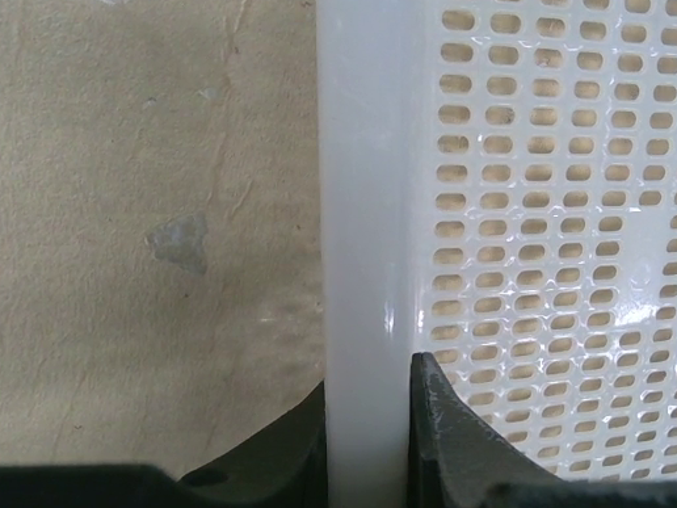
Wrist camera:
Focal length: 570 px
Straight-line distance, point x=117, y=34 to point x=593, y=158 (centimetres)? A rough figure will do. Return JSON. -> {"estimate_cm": 14}
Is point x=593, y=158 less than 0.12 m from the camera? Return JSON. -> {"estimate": false}
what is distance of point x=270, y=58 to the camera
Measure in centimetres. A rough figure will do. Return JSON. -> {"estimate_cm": 16}
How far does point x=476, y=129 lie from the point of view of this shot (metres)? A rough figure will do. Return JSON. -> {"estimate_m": 0.17}
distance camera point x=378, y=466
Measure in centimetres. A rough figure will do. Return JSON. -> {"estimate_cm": 9}
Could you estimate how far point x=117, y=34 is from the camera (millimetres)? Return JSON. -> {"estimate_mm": 147}
